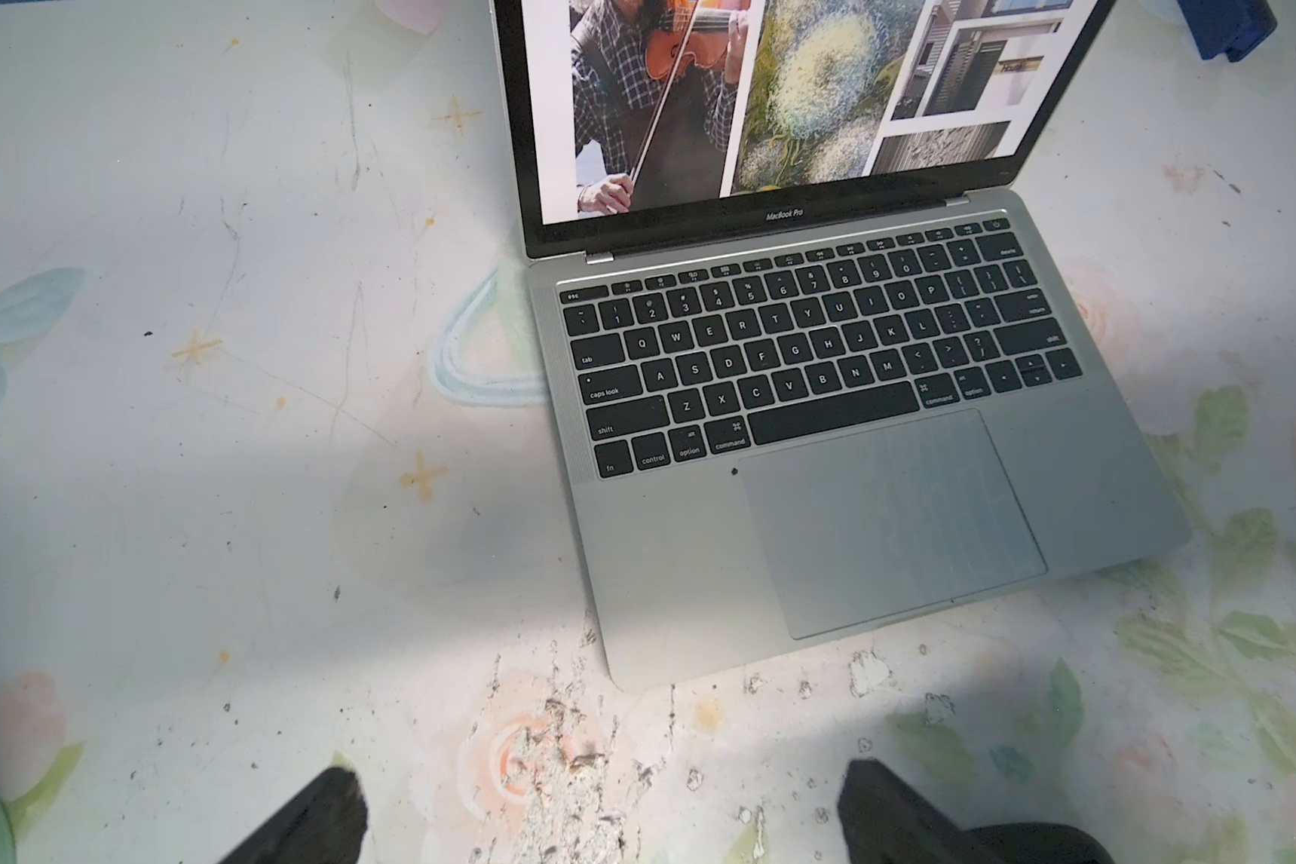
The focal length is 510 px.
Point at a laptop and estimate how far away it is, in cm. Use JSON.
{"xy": [852, 441], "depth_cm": 26.4}
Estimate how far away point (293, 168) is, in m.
0.295
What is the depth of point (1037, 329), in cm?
29.1
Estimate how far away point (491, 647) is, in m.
0.233
